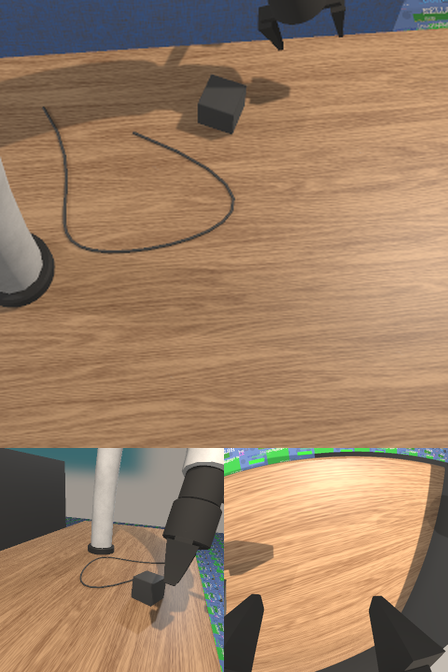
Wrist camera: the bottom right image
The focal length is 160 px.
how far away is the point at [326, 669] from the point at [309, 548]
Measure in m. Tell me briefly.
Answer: Just about 0.626 m.
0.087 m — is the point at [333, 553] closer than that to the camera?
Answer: no
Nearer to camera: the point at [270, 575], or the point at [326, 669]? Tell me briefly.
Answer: The point at [270, 575] is nearer the lens.
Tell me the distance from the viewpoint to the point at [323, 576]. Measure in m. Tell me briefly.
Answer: It's roughly 0.218 m from the lens.
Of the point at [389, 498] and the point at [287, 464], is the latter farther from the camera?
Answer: no
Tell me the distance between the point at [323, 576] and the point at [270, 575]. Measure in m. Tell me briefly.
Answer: Just about 0.072 m.
